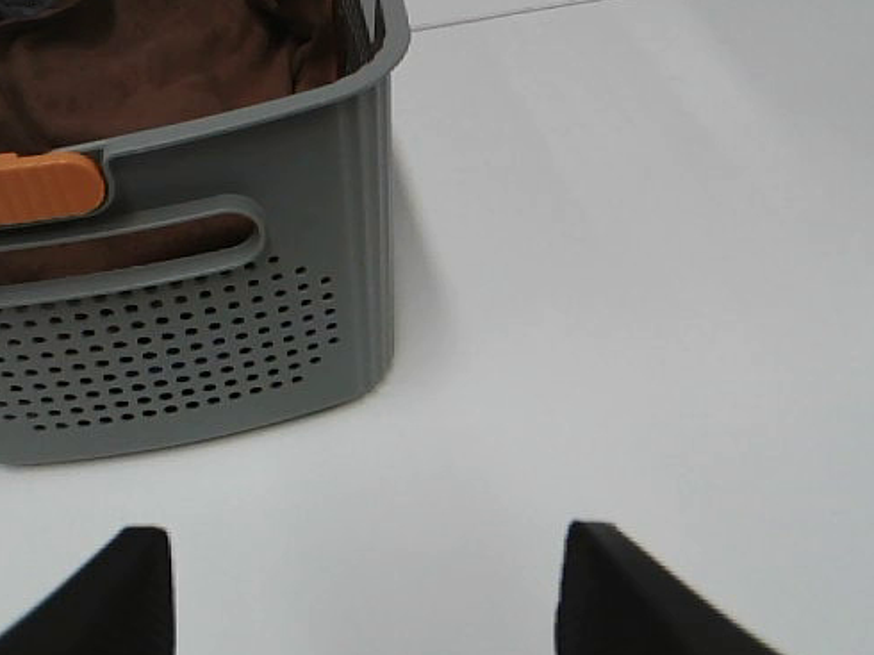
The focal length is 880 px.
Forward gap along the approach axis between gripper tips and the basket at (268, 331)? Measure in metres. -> around 0.277 metres
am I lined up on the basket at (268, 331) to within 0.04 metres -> no
